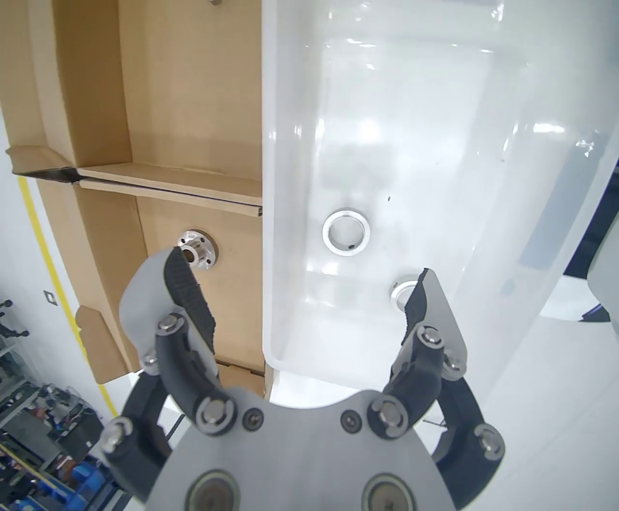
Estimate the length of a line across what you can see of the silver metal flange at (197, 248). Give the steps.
Physical size ≈ 5.6 cm
Endpoints: (187, 230), (210, 268)
Size in the image = √((210 - 187)² + (268 - 230)²) = 44 px
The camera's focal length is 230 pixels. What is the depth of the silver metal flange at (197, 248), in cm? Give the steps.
Depth = focal length × physical size / size in the image = 230 × 5.6 / 44 = 29.3 cm
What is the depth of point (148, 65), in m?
0.23
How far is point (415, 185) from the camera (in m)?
0.22
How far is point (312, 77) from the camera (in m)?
0.20
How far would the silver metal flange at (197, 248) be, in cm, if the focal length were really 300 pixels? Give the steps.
Depth = focal length × physical size / size in the image = 300 × 5.6 / 44 = 38.2 cm
